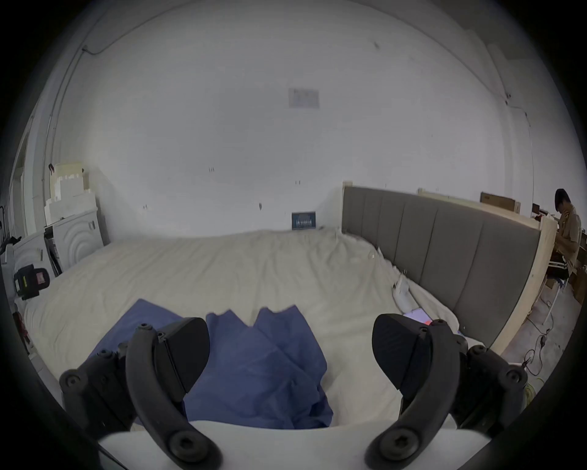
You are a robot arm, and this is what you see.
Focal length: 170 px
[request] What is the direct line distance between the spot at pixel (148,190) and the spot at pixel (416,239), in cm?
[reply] 170.3 centimeters
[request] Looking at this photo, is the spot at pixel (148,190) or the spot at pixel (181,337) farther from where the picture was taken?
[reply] the spot at pixel (148,190)
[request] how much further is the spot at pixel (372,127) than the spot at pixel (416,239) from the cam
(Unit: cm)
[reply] 63.7 centimeters
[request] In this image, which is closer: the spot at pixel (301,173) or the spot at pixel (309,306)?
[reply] the spot at pixel (309,306)
